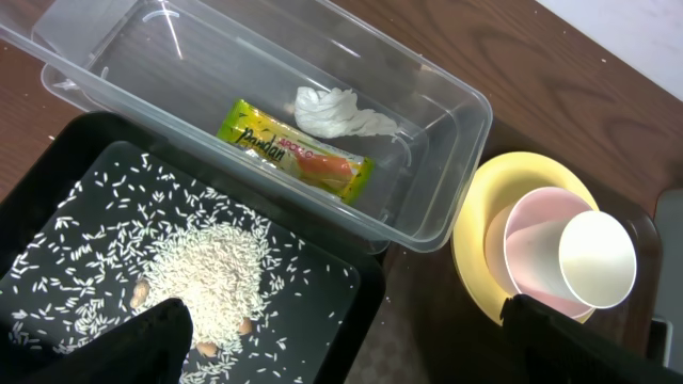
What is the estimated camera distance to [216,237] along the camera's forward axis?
0.293m

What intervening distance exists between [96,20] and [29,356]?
26.5cm

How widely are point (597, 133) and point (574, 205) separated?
151mm

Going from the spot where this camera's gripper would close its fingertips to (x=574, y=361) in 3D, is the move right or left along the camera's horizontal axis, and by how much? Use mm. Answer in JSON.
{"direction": "right", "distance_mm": 46}

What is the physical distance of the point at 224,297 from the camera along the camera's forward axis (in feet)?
0.937

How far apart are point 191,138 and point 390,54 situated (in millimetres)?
155

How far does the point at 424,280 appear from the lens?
1.086 feet

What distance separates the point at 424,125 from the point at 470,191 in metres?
0.084

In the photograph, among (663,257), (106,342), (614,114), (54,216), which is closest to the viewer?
(106,342)

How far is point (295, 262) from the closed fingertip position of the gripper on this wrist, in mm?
216

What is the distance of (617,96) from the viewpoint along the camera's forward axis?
1.449ft

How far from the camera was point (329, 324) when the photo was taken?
303mm

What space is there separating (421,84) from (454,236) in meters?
0.150

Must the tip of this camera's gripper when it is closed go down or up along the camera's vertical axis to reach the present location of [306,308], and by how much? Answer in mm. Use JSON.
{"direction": "down", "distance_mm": 67}

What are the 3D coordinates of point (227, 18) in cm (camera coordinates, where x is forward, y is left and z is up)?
(33.0, 11.2, 16.7)

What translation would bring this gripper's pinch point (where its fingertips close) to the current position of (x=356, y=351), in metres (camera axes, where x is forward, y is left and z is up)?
(0.196, -0.011, -0.100)

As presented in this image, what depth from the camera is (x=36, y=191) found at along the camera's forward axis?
0.258 meters

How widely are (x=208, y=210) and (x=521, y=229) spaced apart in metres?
0.287

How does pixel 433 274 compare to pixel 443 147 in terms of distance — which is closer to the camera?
pixel 443 147

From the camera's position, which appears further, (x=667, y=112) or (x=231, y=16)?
(x=667, y=112)

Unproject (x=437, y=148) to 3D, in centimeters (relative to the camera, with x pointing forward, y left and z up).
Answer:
(32.0, -8.5, 4.1)

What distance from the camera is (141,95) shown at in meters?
0.301

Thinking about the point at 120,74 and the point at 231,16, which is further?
the point at 231,16

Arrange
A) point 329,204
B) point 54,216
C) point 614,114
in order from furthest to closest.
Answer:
point 614,114 → point 54,216 → point 329,204

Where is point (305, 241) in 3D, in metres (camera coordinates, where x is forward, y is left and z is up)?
(0.311, 0.035, -0.044)

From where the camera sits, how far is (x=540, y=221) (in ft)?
1.110

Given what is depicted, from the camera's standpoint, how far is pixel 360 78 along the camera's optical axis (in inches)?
12.40
